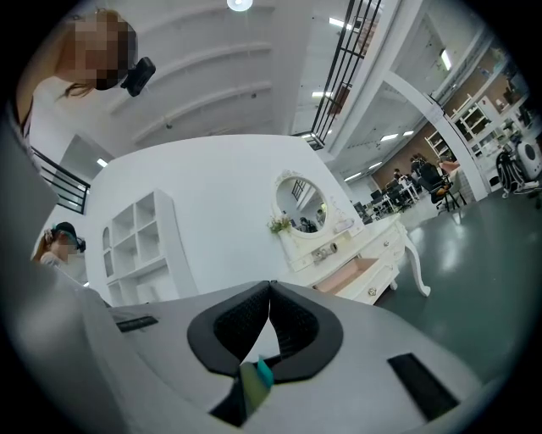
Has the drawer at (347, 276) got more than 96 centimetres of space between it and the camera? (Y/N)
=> N
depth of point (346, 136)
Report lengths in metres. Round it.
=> 2.44 metres
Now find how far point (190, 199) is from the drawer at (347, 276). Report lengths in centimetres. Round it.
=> 141 centimetres
